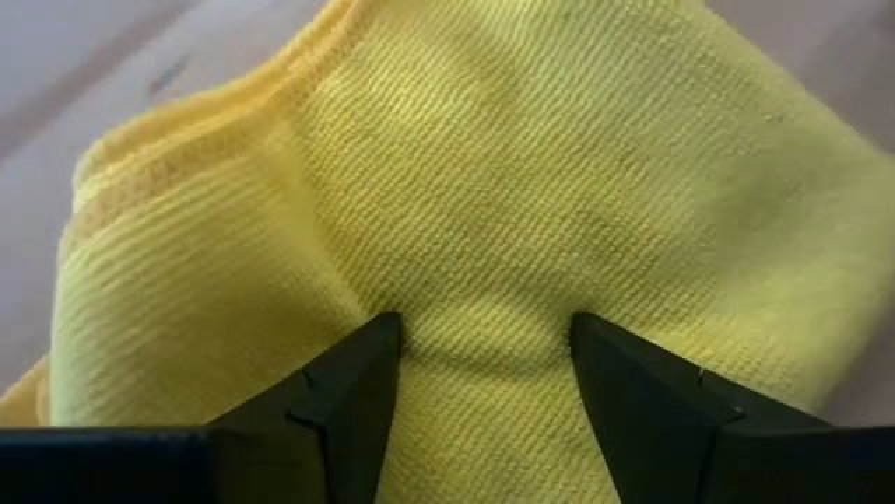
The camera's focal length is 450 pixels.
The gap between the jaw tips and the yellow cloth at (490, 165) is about 41 mm.
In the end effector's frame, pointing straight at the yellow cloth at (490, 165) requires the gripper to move up.
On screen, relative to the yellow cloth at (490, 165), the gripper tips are lower.
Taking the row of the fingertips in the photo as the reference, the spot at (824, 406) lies below it.
